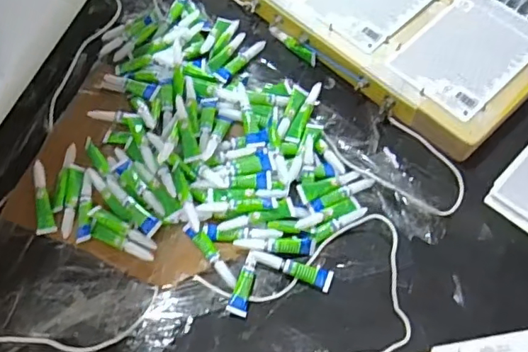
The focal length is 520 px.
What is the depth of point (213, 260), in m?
0.523
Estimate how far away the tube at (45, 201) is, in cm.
56.4
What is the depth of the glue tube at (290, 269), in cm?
52.6
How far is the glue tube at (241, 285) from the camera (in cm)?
52.1
